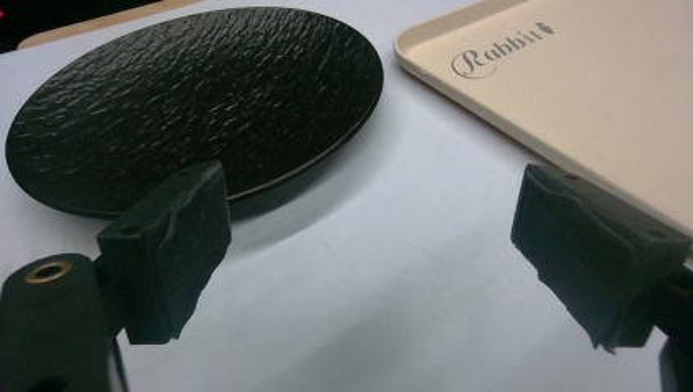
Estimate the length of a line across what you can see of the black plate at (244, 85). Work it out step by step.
True size ≈ 20.5 cm
Opposite edges: (9, 135), (381, 83)
Apparent size = sqrt((381 - 9)^2 + (135 - 83)^2) = 376 px
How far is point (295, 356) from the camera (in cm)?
12.2
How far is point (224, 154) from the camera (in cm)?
18.1
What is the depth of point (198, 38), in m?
0.252
